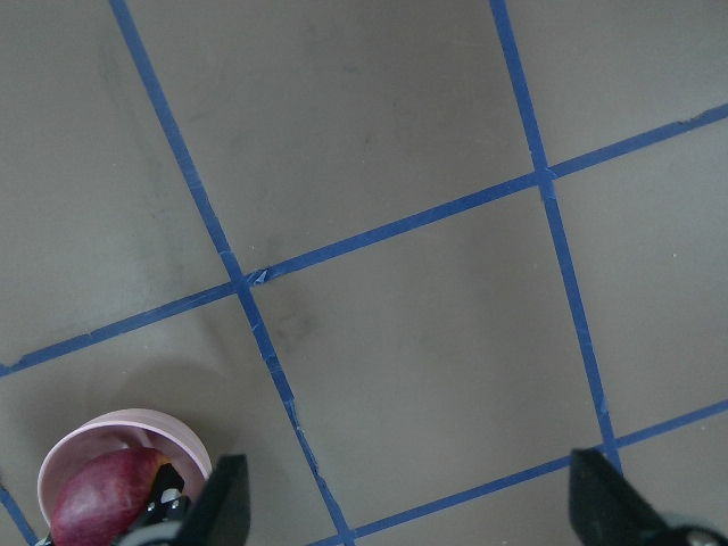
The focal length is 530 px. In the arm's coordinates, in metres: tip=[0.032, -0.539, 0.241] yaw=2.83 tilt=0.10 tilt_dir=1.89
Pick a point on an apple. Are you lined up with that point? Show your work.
Apple: pixel (105, 497)
Where the gripper would land: (366, 293)
Gap right in the picture ~ -0.170 m
Gap up in the picture ~ -0.106 m
Picture right, in the arm's axes = (cos(yaw), sin(yaw)) = (cos(2.83), sin(2.83)) = (-0.952, 0.307)
Picture up, in the arm's axes = (-sin(yaw), cos(yaw)) = (-0.307, -0.952)
Move = gap right * picture right + gap up * picture up = -0.170 * (-0.952, 0.307) + (-0.106) * (-0.307, -0.952) = (0.194, 0.049) m
Target = tip + move = (0.032, -0.539) + (0.194, 0.049) = (0.226, -0.490) m
Length of the move = sqrt(0.194**2 + 0.049**2) = 0.200 m
Lined up (within 0.02 m)? 0.200 >= 0.02, so no
